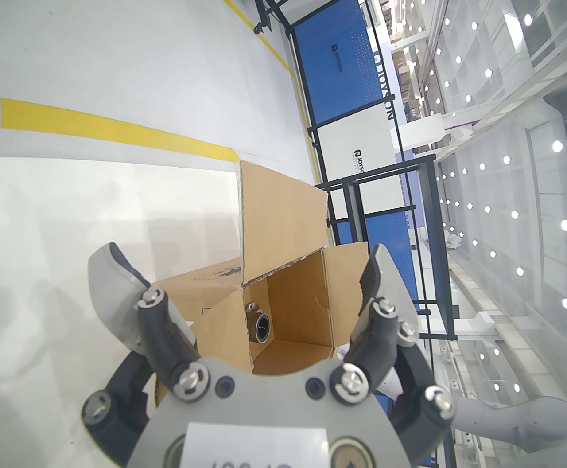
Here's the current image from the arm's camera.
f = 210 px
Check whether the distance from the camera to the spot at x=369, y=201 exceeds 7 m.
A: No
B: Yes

A

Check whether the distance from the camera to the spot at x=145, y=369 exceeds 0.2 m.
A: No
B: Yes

A

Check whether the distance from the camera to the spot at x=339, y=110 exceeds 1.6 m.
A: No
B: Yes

B

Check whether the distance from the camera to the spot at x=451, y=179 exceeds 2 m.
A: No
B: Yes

B

